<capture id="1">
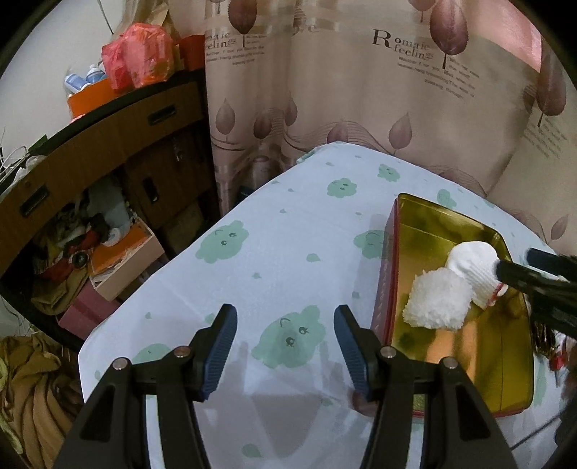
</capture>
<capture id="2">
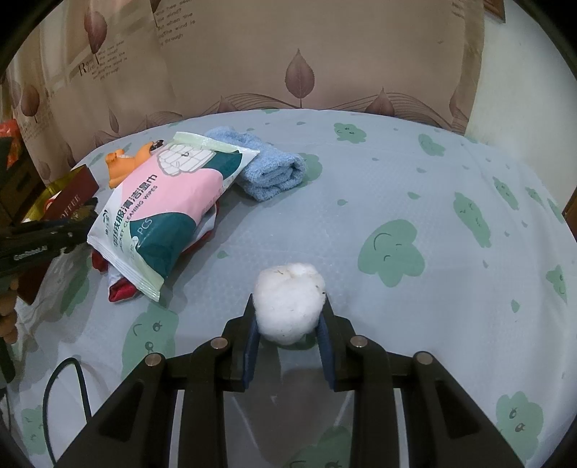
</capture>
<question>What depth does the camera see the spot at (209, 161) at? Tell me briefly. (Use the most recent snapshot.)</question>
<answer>About 147 mm from the camera.</answer>
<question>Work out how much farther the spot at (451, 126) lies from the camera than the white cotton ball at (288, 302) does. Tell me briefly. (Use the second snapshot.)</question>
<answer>Roughly 184 mm farther from the camera.</answer>
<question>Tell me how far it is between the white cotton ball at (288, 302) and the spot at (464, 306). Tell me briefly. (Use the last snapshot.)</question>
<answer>Around 122 mm, point to point.</answer>
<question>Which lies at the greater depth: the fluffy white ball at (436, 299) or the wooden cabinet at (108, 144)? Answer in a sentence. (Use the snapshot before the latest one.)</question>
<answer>I think the wooden cabinet.</answer>
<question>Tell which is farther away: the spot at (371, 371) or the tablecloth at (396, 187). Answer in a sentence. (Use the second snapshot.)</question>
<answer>The tablecloth at (396, 187) lies farther out.</answer>
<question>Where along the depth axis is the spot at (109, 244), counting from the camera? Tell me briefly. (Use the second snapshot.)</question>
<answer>121 mm or so.</answer>
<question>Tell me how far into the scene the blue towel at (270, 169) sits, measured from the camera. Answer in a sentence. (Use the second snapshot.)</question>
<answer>It's about 167 mm away.</answer>
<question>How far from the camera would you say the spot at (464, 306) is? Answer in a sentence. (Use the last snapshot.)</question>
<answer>The depth is 111 mm.</answer>
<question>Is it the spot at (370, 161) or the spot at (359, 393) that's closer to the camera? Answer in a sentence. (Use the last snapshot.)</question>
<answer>It looks like the spot at (359, 393) is nearer.</answer>
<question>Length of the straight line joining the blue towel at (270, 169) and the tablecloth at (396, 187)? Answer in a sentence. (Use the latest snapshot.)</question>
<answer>I get 121 mm.</answer>
